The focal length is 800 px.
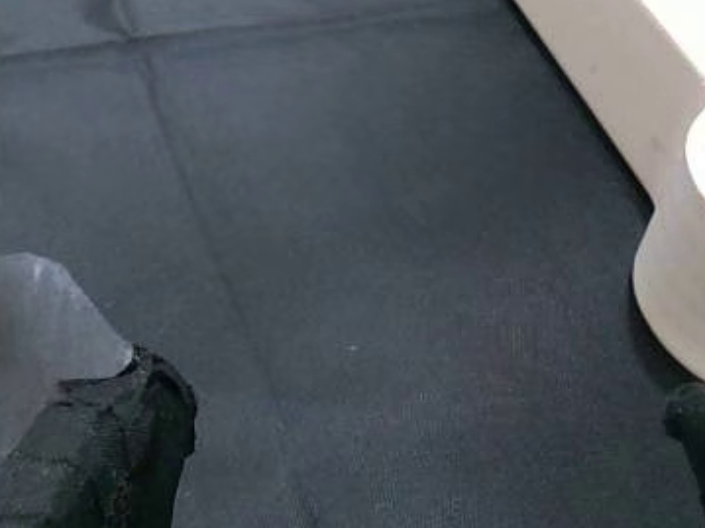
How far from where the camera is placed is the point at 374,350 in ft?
0.535

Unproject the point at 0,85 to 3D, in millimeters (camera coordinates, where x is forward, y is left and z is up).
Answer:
(224, 95, 48)

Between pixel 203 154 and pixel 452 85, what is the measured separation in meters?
0.075

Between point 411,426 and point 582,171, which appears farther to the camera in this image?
point 582,171

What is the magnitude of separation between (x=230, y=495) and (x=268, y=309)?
0.044 meters

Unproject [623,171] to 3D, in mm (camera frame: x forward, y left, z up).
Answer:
(212, -72, 24)

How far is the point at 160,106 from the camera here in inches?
8.65

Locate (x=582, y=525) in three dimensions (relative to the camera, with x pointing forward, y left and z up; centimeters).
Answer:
(13.7, -4.0, -4.6)

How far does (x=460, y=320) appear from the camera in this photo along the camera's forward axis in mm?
169

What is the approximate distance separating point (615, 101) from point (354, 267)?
9.3cm

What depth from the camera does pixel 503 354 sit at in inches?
6.45

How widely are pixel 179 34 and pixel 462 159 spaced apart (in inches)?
3.84

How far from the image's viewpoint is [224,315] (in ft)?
0.551

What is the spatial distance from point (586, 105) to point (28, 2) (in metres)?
0.172

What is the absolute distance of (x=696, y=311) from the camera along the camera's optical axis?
0.157m

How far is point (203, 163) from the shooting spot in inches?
8.00

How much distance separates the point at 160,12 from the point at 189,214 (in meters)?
0.094

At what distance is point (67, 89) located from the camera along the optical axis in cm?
22.4

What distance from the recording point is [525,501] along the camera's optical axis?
5.51 inches

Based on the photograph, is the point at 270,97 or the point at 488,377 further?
the point at 270,97
